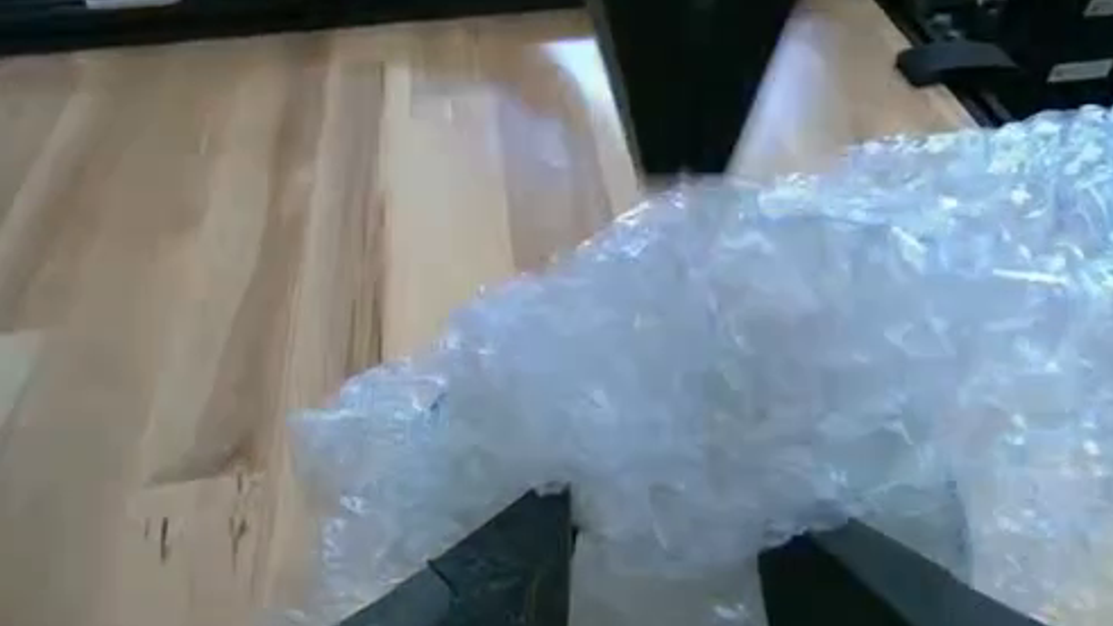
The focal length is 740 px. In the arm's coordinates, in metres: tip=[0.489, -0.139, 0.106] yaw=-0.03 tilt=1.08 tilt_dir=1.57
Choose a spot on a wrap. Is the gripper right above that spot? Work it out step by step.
Wrap: at (776, 382)
Going straight down, the gripper lands at: (668, 514)
Offset right in the picture ≈ 0.014 m
Offset up in the picture ≈ 0.003 m
Picture right, in the arm's axes = (cos(yaw), sin(yaw)) = (cos(-0.03), sin(-0.03)) = (1.000, -0.030)
Picture up, in the arm's axes = (-sin(yaw), cos(yaw)) = (0.030, 1.000)
Move = offset right × picture right + offset up × picture up = 0.014 × (1.000, -0.030) + 0.003 × (0.030, 1.000) = (0.014, 0.003) m
New position = tip + move = (0.489, -0.139) + (0.014, 0.003) = (0.503, -0.136) m
Distance to move = √(0.014² + 0.003²) = 0.014 m
Lined up (within 0.02 m)? 0.014 < 0.02, so yes
